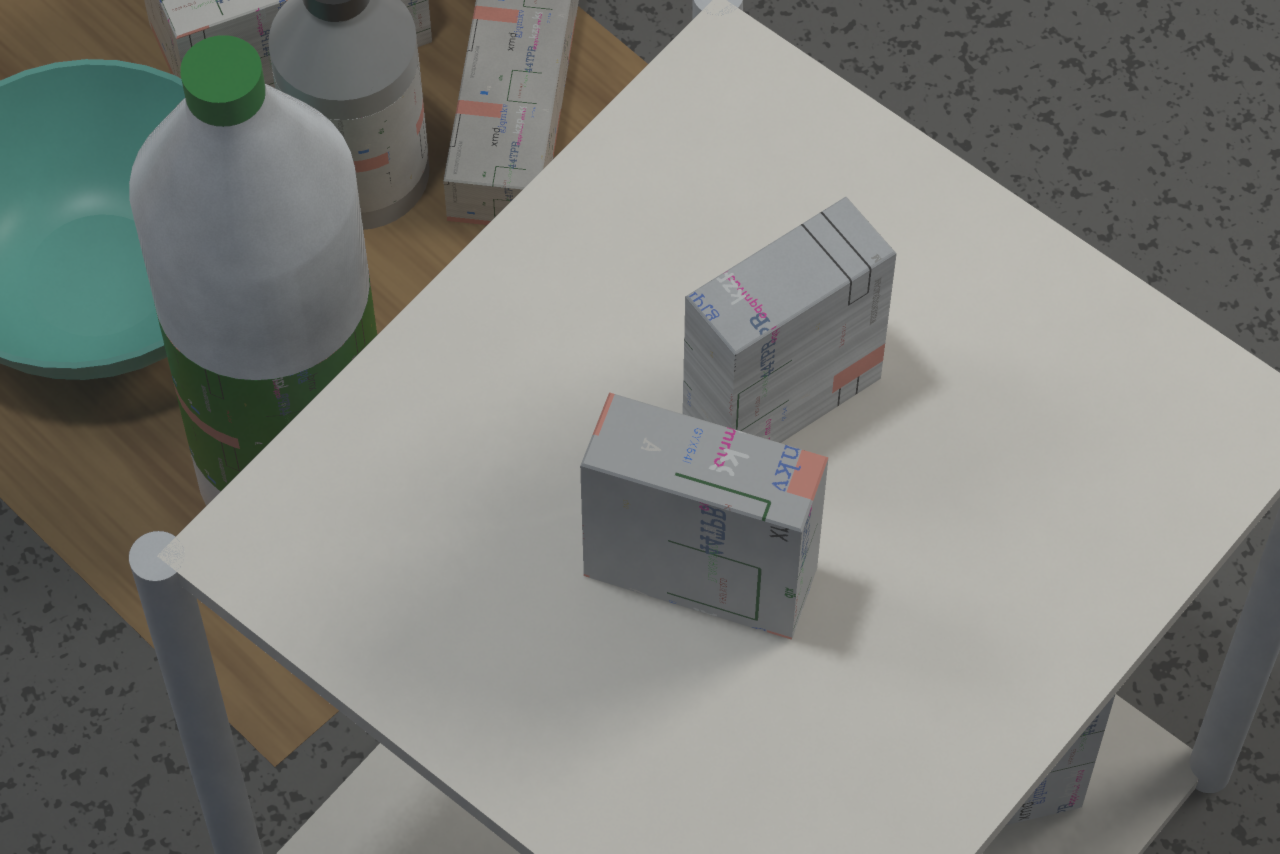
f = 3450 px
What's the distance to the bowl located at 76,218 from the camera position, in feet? 5.3 feet
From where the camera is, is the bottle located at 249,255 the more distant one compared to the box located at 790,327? yes
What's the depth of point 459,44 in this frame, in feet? 5.4 feet
